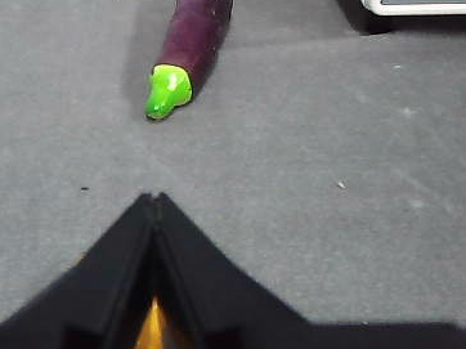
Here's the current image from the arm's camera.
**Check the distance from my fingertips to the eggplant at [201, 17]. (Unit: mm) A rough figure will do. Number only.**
292

